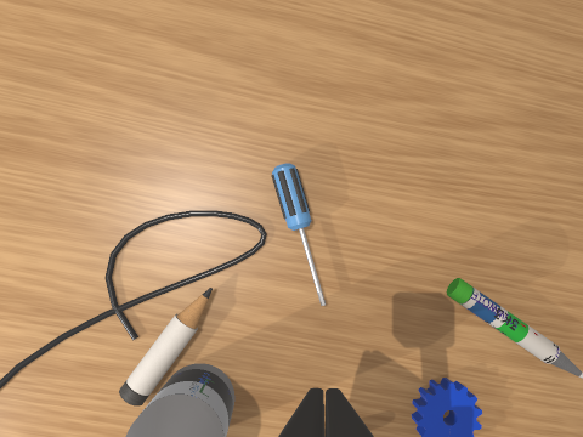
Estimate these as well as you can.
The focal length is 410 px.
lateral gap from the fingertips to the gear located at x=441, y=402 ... right: 87 millimeters
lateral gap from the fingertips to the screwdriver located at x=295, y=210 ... left: 18 millimeters
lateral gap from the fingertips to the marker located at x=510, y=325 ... right: 140 millimeters
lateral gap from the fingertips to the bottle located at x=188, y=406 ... left: 71 millimeters
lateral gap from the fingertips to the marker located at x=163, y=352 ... left: 105 millimeters
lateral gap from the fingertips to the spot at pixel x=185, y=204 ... left: 100 millimeters
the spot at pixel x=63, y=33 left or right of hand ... left
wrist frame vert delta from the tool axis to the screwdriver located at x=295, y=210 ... up: 28 millimeters
